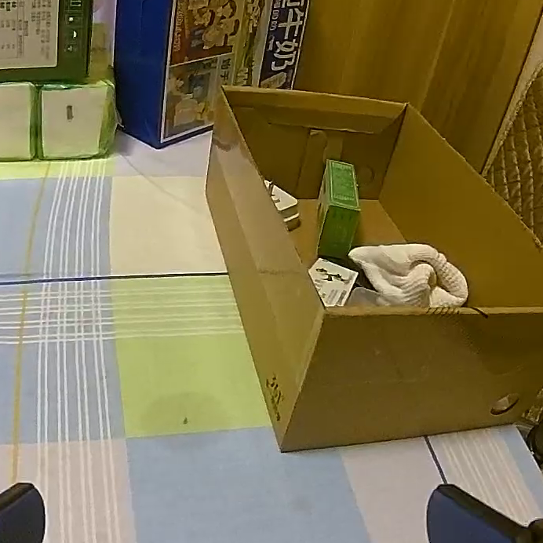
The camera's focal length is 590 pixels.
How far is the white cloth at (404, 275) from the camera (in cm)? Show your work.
Physical size ≈ 8.9 cm
Edges: (366, 275), (463, 275)
Size in the image = 463 - 366 = 97 px
Distance = focal length * physical size / size in the image = 590 * 8.9 / 97 = 54.1 cm
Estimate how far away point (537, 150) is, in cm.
86.2
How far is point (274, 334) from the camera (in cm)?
40.2
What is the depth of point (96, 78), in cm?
59.8
